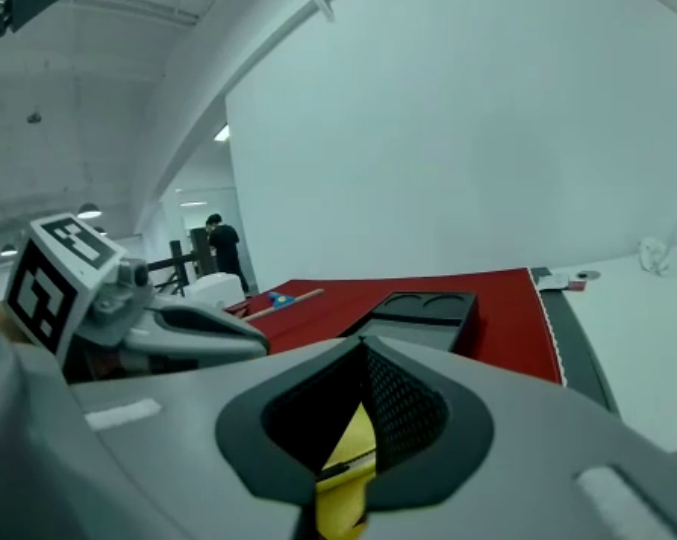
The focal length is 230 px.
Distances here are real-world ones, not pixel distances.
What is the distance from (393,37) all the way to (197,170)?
5.058 m

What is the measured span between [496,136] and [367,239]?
63.6 cm

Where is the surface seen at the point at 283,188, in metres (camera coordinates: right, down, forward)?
(-0.314, -0.449, 1.224)

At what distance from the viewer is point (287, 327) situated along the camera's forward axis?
2.352 feet

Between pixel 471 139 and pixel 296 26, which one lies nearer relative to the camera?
pixel 471 139

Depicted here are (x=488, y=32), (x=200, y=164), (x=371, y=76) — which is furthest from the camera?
(x=200, y=164)

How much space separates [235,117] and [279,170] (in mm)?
693

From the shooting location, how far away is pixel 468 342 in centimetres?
38.3

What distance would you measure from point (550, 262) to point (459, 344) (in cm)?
53.9

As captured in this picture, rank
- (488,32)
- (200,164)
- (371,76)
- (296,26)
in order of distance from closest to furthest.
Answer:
(488,32), (371,76), (296,26), (200,164)

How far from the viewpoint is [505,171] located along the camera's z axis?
0.558 m

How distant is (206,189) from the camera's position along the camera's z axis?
4.547m

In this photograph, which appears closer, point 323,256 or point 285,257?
point 323,256

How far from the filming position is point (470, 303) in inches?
14.78

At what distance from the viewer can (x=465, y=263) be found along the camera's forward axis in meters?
0.733

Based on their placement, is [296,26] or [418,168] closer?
[418,168]

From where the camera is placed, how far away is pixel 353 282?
3.434 ft

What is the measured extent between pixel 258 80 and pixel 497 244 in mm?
1626

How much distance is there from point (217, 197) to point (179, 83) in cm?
298.2

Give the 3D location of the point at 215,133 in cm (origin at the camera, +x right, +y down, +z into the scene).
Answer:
(-236.4, -242.0, 359.4)

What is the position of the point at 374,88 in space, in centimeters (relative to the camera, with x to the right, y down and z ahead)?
(12.8, -72.4, 73.2)

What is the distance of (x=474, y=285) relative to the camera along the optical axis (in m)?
0.627

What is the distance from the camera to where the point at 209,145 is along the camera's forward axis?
14.061 feet
